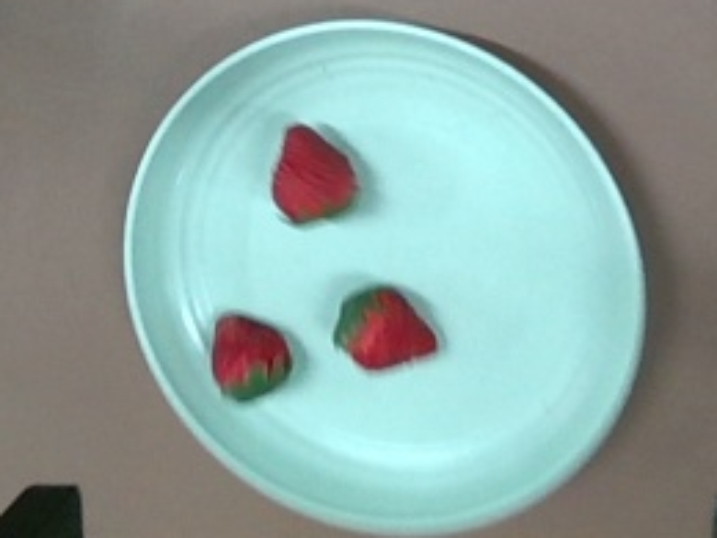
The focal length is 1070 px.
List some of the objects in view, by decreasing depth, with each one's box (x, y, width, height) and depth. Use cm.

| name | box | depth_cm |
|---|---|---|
| red strawberry | [212, 315, 80, 85] | 41.7 |
| turquoise plate | [124, 22, 521, 513] | 39.9 |
| red strawberry | [334, 287, 104, 83] | 39.8 |
| red strawberry | [273, 124, 85, 99] | 39.3 |

